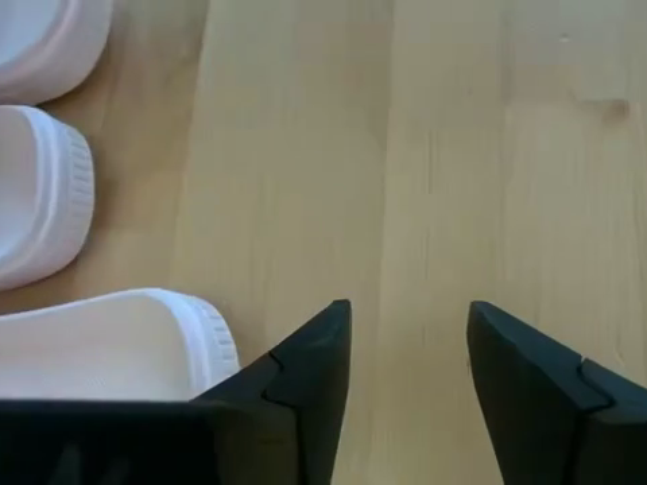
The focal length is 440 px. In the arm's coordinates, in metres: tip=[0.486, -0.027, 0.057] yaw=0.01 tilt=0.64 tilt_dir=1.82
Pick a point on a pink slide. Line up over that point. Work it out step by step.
Pink slide: pixel (19, 47)
Where the gripper would land: (423, 337)
Gap right in the image ≈ -0.176 m
Gap up in the image ≈ 0.130 m
Image right, in the arm's axes = (cos(yaw), sin(yaw)) = (cos(0.01), sin(0.01)) = (1.000, 0.010)
Image up, in the arm's axes = (-sin(yaw), cos(yaw)) = (-0.010, 1.000)
Move = gap right × image right + gap up × image up = -0.176 × (1.000, 0.010) + 0.130 × (-0.010, 1.000) = (-0.177, 0.128) m
Target = tip + move = (0.486, -0.027) + (-0.177, 0.128) = (0.309, 0.101) m
Length of the move = √((-0.177)² + 0.128²) = 0.218 m
Lined up already (within 0.02 m)? 0.218 ≥ 0.02, so no
